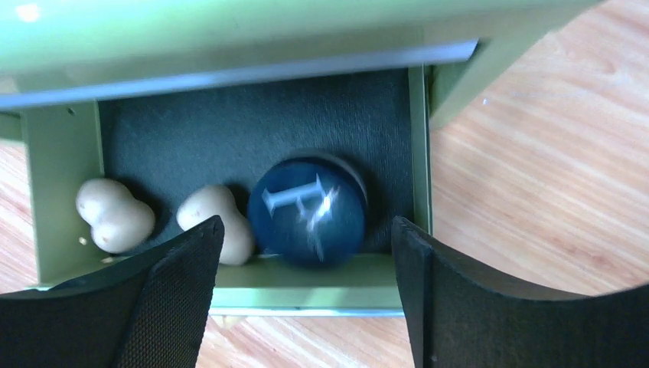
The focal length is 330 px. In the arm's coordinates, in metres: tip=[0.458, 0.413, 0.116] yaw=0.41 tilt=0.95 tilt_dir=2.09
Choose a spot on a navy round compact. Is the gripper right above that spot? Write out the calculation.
Navy round compact: at (307, 202)
Spot straight below the gripper: (319, 222)
Gap right in the picture: about -0.006 m
Gap up in the picture: about 0.010 m
Picture right, in the arm's axes = (cos(yaw), sin(yaw)) = (cos(0.41), sin(0.41)) = (0.917, 0.399)
Picture up, in the arm's axes = (-sin(yaw), cos(yaw)) = (-0.399, 0.917)
Move = gap right * picture right + gap up * picture up = -0.006 * (0.917, 0.399) + 0.010 * (-0.399, 0.917) = (-0.009, 0.007) m
New position = tip + move = (0.458, 0.413) + (-0.009, 0.007) = (0.449, 0.420) m
Length of the move = sqrt((-0.009)^2 + 0.007^2) = 0.011 m
Lined up (within 0.02 m)? 0.011 < 0.02, so yes
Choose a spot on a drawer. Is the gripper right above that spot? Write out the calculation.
Drawer: at (177, 142)
Spot straight below the gripper: (319, 222)
Gap right in the picture: about -0.111 m
Gap up in the picture: about 0.055 m
Picture right, in the arm's axes = (cos(yaw), sin(yaw)) = (cos(0.41), sin(0.41)) = (0.917, 0.399)
Picture up, in the arm's axes = (-sin(yaw), cos(yaw)) = (-0.399, 0.917)
Move = gap right * picture right + gap up * picture up = -0.111 * (0.917, 0.399) + 0.055 * (-0.399, 0.917) = (-0.124, 0.006) m
New position = tip + move = (0.458, 0.413) + (-0.124, 0.006) = (0.334, 0.419) m
Length of the move = sqrt((-0.124)^2 + 0.006^2) = 0.124 m
Lined up (within 0.02 m)? 0.124 >= 0.02, so no
